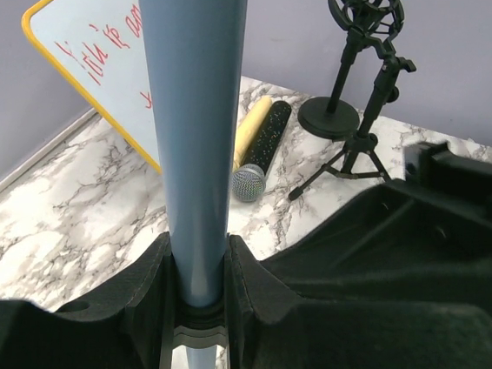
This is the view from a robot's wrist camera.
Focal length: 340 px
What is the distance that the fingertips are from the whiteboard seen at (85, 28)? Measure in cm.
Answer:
36.3
